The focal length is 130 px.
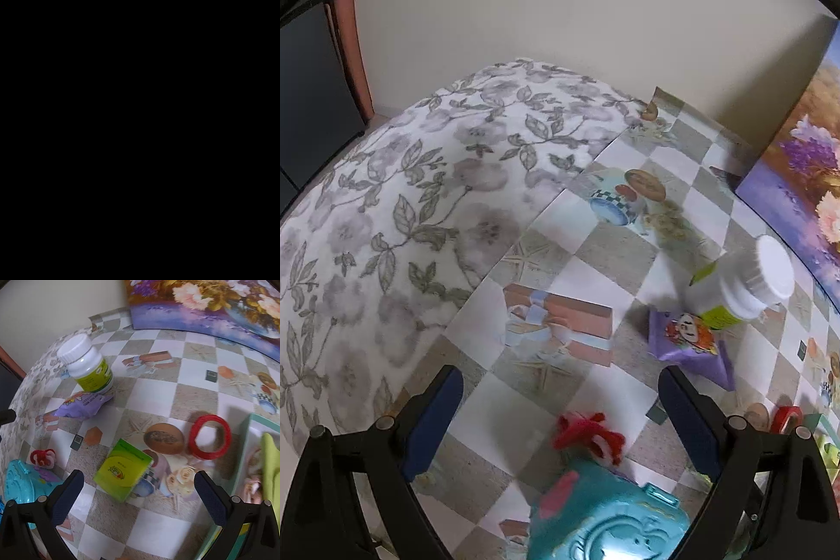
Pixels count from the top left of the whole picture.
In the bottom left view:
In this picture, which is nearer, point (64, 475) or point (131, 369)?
point (64, 475)

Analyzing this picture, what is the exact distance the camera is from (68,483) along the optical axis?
0.247ft

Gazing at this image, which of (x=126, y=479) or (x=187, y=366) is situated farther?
(x=187, y=366)

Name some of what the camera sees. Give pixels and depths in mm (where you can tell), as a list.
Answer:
- purple soft packet (84,407): 170 mm
- flower painting (221,304)
- red tape ring (210,439)
- green packet (123,469): 137 mm
- hair tie (43,455)
- white bottle (87,370): 163 mm

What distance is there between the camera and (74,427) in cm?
20.6

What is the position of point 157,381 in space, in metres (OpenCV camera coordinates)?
(0.028, -0.061, 0.205)

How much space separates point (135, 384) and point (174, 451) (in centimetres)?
12.3

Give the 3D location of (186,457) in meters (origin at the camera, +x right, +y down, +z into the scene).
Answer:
(0.056, 0.044, 0.149)

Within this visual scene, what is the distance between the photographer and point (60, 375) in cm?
29.5

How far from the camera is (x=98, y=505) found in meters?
0.145

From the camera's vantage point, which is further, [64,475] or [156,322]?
[156,322]

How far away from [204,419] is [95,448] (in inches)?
5.96

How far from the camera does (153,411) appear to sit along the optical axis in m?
0.184

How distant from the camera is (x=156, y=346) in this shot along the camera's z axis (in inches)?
9.71

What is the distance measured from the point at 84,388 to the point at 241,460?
0.770ft

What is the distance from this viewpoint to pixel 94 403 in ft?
0.597

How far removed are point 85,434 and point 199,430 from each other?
165 mm

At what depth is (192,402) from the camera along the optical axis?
17.7 cm
